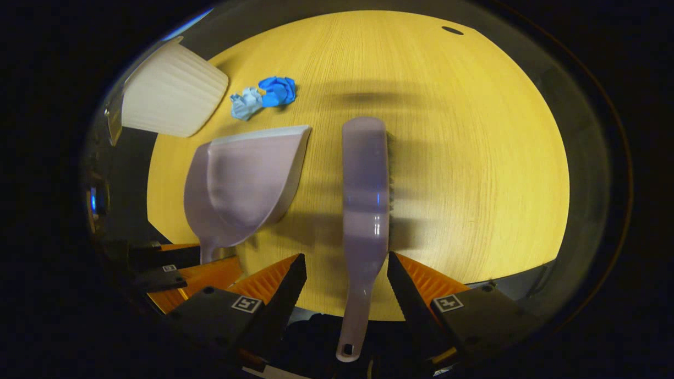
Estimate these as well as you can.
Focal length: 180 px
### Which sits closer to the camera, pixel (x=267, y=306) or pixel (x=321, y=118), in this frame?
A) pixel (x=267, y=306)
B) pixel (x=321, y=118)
A)

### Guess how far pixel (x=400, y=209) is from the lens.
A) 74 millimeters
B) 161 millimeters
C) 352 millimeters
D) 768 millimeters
B)

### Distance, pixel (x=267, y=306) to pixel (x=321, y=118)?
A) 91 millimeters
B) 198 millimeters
B)

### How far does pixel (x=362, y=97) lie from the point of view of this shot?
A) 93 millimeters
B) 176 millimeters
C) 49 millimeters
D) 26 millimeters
B)

